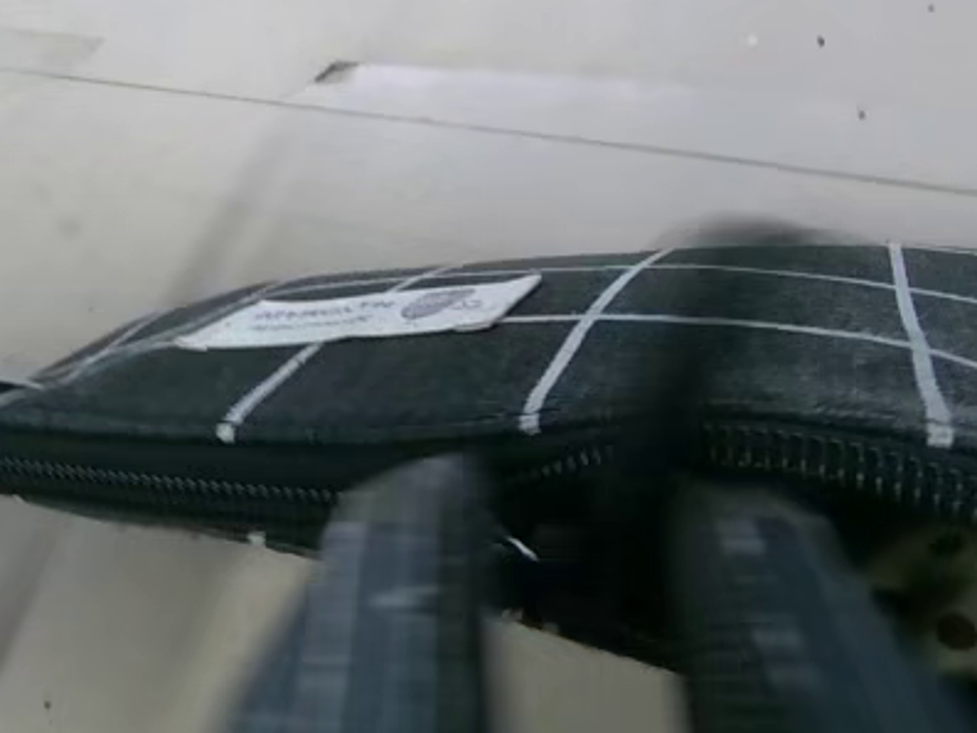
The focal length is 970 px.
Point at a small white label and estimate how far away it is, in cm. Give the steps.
Pixel: (355, 311)
Opposite edges: (187, 332), (518, 301)
Size in the image = √((518 - 187)² + (332 - 301)²) = 332 px
Real size ≈ 5.1 cm
Depth = focal length · real size / size in the image = 970 · 5.1 / 332 = 14.9 cm
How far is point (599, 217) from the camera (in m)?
0.22
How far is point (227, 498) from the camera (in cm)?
10.7
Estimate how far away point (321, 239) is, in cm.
25.2
